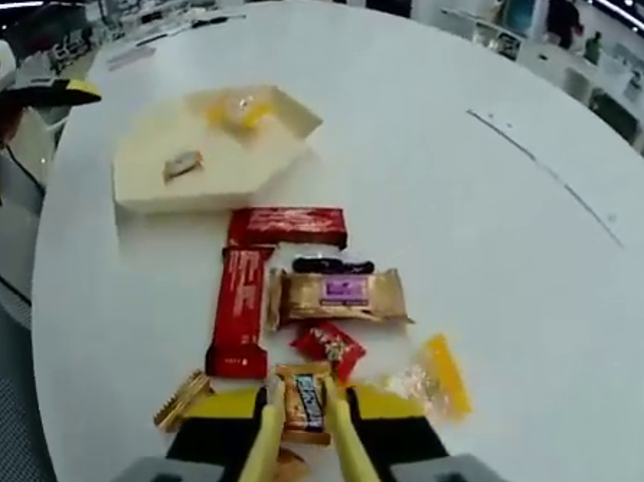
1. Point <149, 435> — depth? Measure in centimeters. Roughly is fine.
Around 13 cm.
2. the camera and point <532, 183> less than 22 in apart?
yep
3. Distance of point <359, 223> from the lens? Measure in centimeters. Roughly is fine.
I'd estimate 23 cm.
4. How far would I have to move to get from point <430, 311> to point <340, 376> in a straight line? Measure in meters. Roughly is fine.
It's about 0.08 m.
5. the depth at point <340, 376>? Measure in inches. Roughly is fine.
Its depth is about 6 in.
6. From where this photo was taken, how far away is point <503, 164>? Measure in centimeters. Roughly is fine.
Looks like 30 cm.
